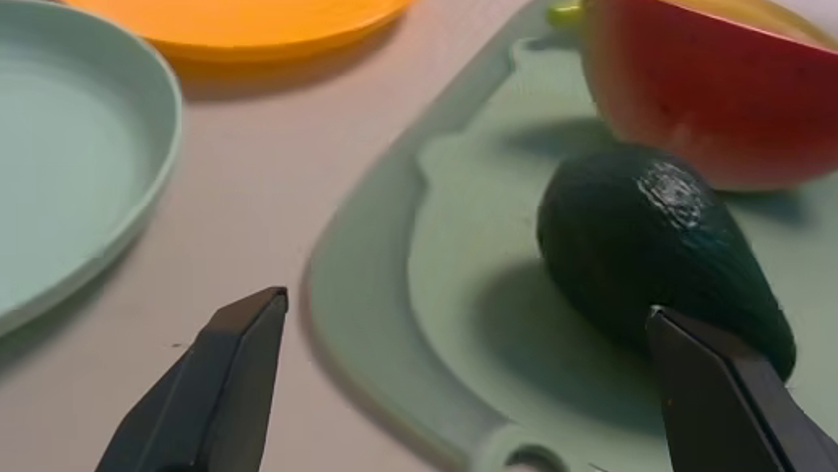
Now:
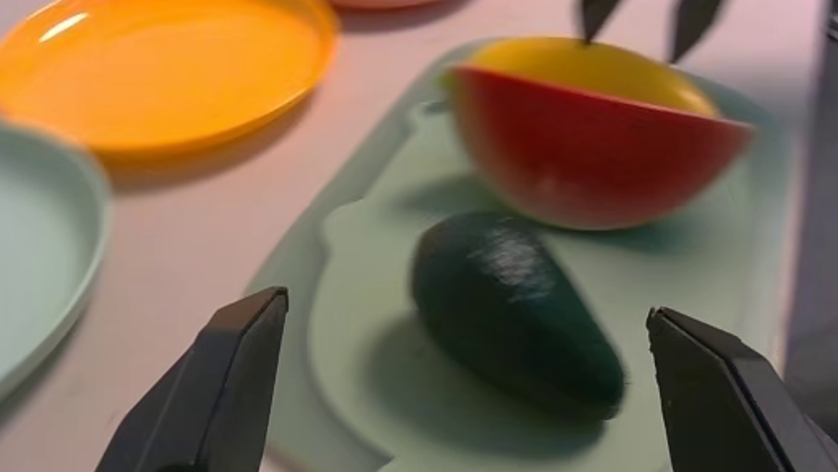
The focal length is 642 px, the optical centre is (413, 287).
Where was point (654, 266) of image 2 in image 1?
[793, 239]
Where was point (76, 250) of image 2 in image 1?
[141, 154]
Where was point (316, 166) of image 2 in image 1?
[408, 93]
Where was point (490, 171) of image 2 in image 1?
[615, 111]
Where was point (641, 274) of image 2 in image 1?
[779, 246]
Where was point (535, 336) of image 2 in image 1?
[708, 294]
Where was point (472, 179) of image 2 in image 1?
[588, 123]
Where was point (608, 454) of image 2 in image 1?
hidden
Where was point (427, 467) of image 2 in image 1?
[550, 437]
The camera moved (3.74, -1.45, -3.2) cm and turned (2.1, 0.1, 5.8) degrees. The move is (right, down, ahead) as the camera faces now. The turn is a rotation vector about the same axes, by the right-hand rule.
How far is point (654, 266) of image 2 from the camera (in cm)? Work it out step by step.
Match in image 1: (793, 239)
Lens distortion: small
Without the rotation = (793, 239) rotated by (-2.1, -0.1, -5.8) degrees = (785, 225)
Parallax in x = 785 - 654 = 131 px
Pixels from centre = 785 - 413 = 372 px
Depth = (focal length * move right - pixels from centre * move ahead) / parallax = (642 * 3.74 - 372 * (-3.2)) / 131 = (2401.08 - (-1190.4)) / 131 = 3591.48 / 131 = 27.4 cm
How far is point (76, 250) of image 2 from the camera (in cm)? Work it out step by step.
Match in image 1: (141, 154)
Lens distortion: small
Without the rotation = (141, 154) rotated by (-2.1, -0.1, -5.8) degrees = (131, 206)
Parallax in x = 131 - 76 = 55 px
Pixels from centre = 131 - 413 = -282 px
Depth = (focal length * move right - pixels from centre * move ahead) / parallax = (642 * 3.74 - (-282) * (-3.2)) / 55 = (2401.08 - 902.4) / 55 = 1498.68 / 55 = 27.2 cm
